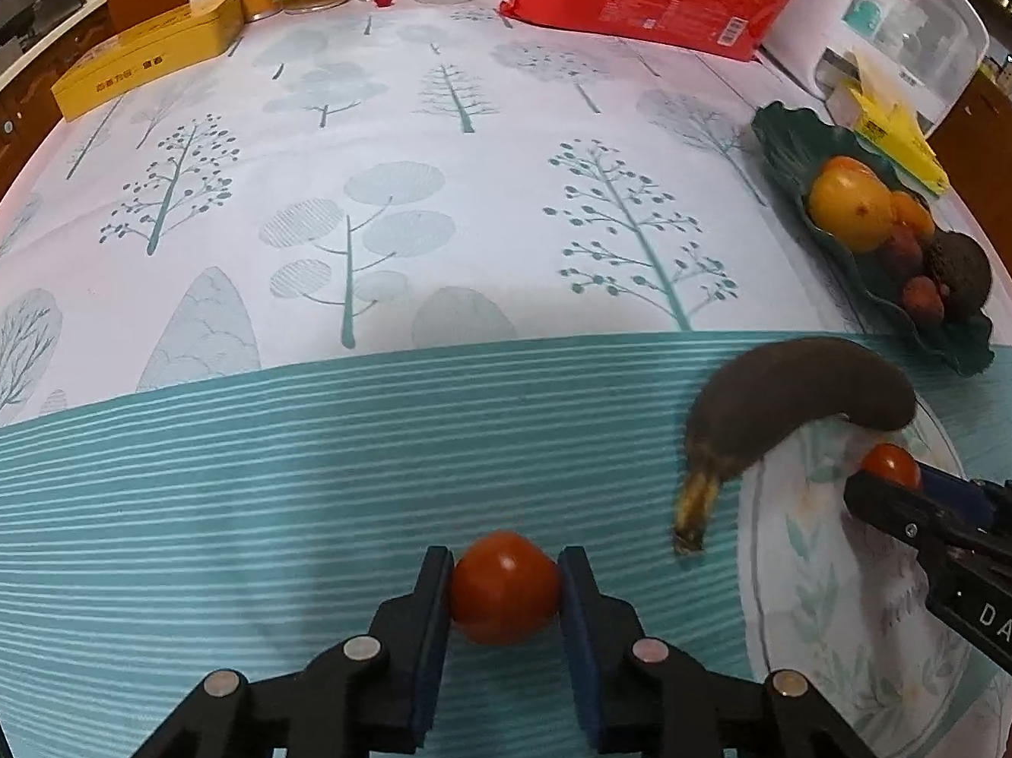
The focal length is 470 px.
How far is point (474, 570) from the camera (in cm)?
10.6
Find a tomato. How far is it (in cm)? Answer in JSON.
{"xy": [506, 585], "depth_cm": 10.3}
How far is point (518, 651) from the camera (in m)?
0.126
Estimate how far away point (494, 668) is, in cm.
12.3
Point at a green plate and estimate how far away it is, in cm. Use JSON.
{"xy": [797, 143], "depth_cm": 24.1}
